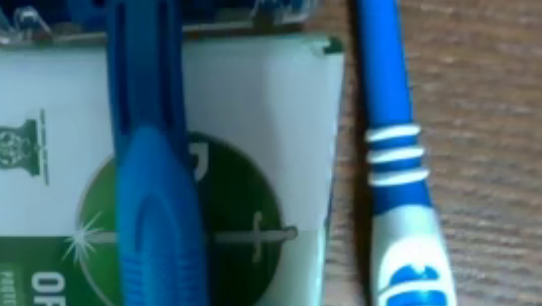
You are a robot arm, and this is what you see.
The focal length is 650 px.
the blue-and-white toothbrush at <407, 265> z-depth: 10 cm.
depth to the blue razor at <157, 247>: 7 cm.
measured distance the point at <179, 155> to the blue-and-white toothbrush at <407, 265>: 5 cm.
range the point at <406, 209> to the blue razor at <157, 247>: 5 cm.
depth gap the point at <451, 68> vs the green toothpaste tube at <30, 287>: 3 cm.
